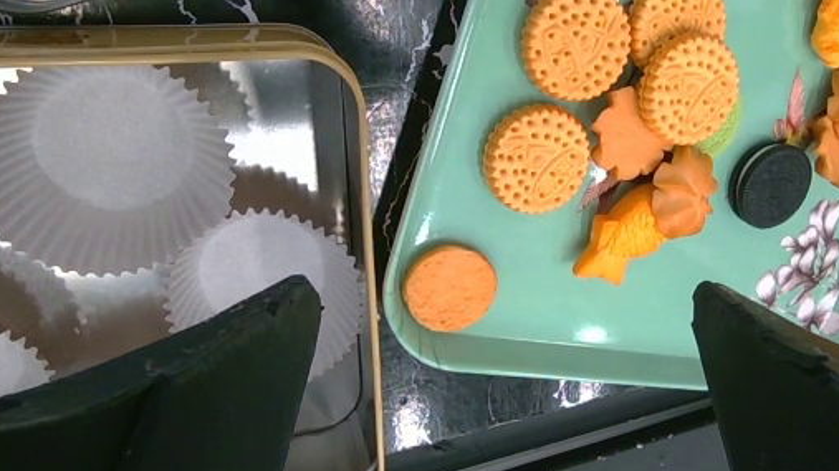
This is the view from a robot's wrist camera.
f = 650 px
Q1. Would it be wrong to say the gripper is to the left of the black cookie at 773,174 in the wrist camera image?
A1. no

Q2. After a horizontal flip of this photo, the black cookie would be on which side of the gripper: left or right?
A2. left

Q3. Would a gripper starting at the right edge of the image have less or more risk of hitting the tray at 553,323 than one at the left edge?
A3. more

